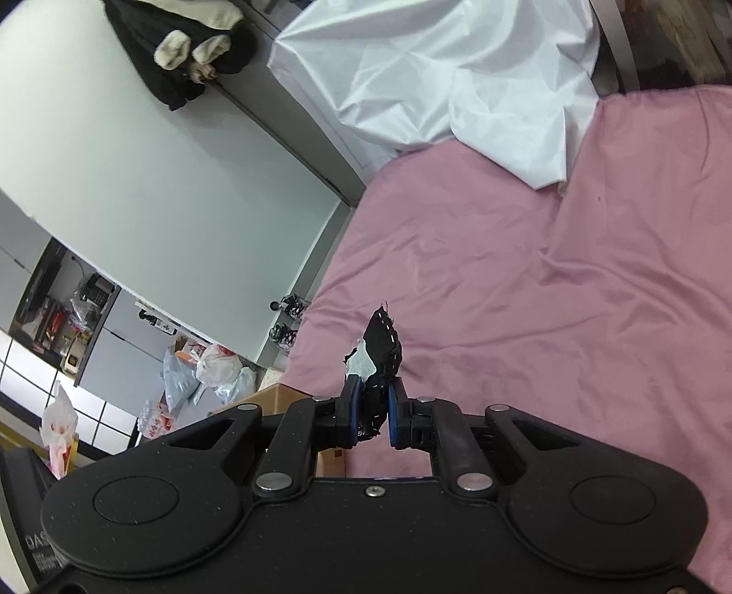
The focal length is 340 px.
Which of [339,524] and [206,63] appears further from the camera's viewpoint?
[206,63]

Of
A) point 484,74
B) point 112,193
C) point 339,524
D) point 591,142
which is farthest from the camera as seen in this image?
point 112,193

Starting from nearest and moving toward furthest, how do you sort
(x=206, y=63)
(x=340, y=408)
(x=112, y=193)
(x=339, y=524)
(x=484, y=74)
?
(x=339, y=524) < (x=340, y=408) < (x=484, y=74) < (x=206, y=63) < (x=112, y=193)

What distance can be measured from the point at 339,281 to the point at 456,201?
8.07 inches

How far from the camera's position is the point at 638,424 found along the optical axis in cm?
16.1

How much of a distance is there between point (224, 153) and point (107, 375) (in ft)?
5.731

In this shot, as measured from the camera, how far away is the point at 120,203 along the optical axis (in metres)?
0.973

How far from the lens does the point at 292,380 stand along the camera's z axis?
17.97 inches

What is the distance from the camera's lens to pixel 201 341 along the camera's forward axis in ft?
4.751

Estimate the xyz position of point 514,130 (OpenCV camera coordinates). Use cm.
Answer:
(18.5, -22.6, 38.4)

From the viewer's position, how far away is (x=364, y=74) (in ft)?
1.832

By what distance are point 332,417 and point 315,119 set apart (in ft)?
2.411

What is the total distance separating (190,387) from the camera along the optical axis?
1.808m

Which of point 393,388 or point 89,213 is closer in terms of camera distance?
point 393,388

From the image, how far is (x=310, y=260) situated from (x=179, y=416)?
1.370m

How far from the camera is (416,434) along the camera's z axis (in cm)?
9.5

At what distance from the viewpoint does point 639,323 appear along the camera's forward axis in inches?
7.64

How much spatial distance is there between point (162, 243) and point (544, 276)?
1284mm

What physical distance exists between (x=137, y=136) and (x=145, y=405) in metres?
1.717

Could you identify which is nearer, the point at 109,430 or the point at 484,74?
the point at 484,74

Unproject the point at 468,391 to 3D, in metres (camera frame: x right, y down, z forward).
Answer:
(0.078, 0.076, 0.273)

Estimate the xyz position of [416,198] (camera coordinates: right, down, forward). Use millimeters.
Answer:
(60, -150, 479)

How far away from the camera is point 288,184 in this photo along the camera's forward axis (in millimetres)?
1462
